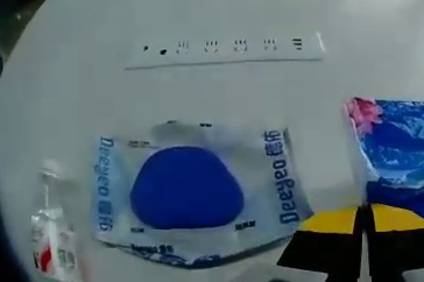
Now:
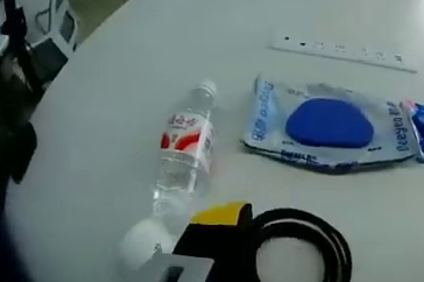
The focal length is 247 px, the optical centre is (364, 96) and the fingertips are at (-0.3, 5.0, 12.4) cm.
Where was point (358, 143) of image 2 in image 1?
[221, 219]
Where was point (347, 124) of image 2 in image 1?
[204, 185]
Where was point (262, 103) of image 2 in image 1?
[100, 176]
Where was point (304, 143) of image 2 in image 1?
[156, 227]
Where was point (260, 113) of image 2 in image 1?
[99, 193]
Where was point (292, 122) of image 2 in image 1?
[136, 197]
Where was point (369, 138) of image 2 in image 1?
[237, 206]
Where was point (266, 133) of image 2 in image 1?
[113, 218]
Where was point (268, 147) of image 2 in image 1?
[117, 241]
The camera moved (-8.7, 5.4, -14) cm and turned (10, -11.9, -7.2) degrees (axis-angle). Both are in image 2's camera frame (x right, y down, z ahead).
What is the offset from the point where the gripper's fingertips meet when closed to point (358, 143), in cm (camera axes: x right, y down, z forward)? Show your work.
In image 1: (221, 219)
Lens distortion: too large to triangulate
Estimated depth ≈ 29.6 cm
Right of the camera = (x − centre x) × depth ÷ focal length = (358 − 364) × 29.6 ÷ 247 = -0.7 cm
Down from the camera = (y − centre y) × depth ÷ focal length = (143 − 96) × 29.6 ÷ 247 = 5.6 cm
Offset = (right, down, depth) − fingertips = (-0.7, 5.6, 29.6) − (-0.3, 5.0, 12.4) = (-0.4, 0.6, 17.2) cm
Between the fingers? no
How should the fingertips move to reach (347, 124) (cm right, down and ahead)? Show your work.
In image 1: (204, 185)
Lens distortion: too large to triangulate
Estimated depth ≈ 31.1 cm
Right of the camera = (x − centre x) × depth ÷ focal length = (347 − 364) × 31.1 ÷ 247 = -2.1 cm
Down from the camera = (y − centre y) × depth ÷ focal length = (124 − 96) × 31.1 ÷ 247 = 3.5 cm
Offset = (right, down, depth) − fingertips = (-2.1, 3.5, 31.1) − (-0.3, 5.0, 12.4) = (-1.8, -1.5, 18.7) cm
Between the fingers? no
